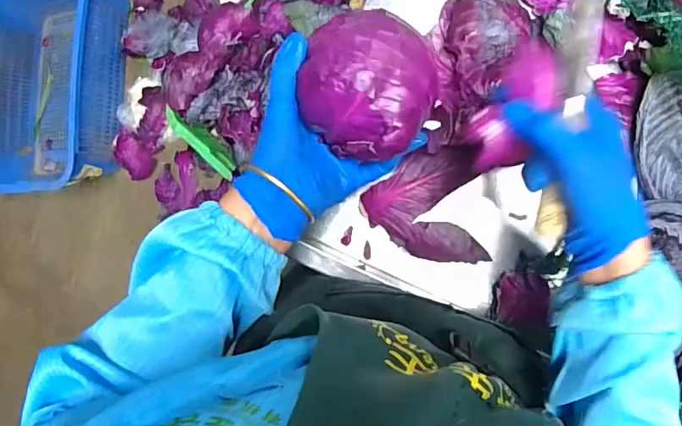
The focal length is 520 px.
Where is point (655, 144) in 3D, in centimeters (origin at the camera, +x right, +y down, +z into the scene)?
(31.1, -7.3, 44.7)

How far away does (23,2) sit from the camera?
3.992 feet

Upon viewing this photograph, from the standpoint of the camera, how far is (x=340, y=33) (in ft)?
1.112

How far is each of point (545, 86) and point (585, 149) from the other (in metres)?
0.047

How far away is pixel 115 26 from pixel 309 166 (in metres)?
1.161

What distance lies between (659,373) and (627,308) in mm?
52

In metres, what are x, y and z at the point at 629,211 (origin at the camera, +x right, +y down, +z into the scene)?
(0.177, -0.003, 0.286)

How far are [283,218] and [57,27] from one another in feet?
4.641

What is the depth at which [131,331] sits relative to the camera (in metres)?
0.341

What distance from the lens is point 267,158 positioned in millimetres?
367

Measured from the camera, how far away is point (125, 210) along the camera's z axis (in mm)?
1393

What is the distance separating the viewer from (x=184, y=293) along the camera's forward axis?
1.154 ft

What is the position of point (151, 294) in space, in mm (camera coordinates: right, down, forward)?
(-139, 58, 358)

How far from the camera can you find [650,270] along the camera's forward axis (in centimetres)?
28.1

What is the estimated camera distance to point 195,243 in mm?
342

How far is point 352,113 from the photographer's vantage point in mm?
348
